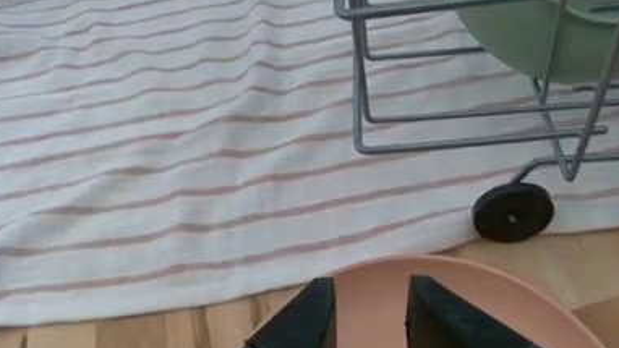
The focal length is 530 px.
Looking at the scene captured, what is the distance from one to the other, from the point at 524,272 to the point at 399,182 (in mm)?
101

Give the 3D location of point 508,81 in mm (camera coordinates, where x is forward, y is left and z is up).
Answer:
(406, -153, 70)

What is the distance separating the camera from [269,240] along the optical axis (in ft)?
1.130

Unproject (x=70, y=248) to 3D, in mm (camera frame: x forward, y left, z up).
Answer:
(369, 167, -53)

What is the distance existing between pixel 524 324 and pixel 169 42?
415mm

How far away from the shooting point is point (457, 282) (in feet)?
0.926

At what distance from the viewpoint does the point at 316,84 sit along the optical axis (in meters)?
0.442

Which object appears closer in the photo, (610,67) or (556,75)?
(610,67)

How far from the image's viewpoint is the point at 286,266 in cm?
32.8

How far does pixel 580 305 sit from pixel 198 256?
0.233 meters

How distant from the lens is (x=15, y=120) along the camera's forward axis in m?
0.484

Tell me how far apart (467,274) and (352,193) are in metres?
0.106

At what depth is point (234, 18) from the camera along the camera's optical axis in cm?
53.6

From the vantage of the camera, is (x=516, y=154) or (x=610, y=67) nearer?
(x=610, y=67)

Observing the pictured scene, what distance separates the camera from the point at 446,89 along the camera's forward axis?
0.411 m

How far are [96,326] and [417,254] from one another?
20.3 centimetres

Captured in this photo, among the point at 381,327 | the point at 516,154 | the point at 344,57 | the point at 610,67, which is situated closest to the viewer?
the point at 610,67

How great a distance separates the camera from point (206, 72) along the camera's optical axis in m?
0.483

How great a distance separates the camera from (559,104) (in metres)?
0.353

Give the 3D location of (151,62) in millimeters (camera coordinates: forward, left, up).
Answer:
(509, 148, 104)

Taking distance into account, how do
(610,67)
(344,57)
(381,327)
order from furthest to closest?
(344,57)
(381,327)
(610,67)

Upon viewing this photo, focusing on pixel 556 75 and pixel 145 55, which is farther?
pixel 145 55

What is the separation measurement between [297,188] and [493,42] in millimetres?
156
